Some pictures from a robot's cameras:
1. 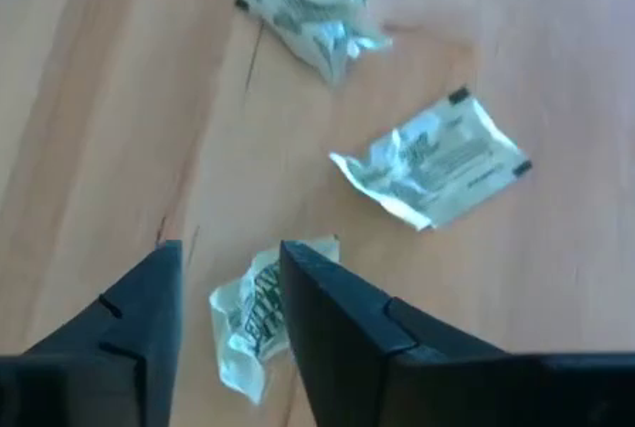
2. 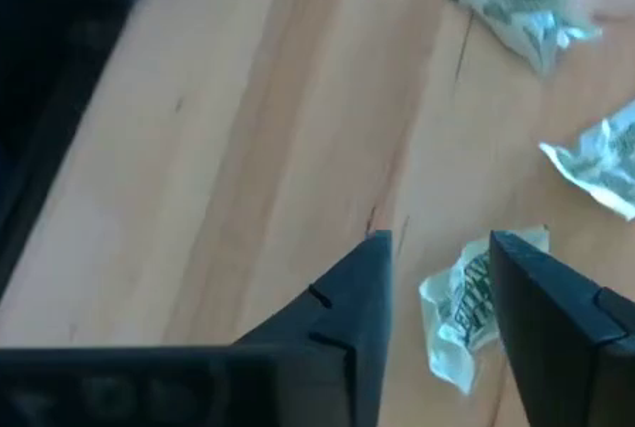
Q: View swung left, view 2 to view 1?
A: No
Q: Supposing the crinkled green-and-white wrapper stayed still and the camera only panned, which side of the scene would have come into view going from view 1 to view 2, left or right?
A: Left
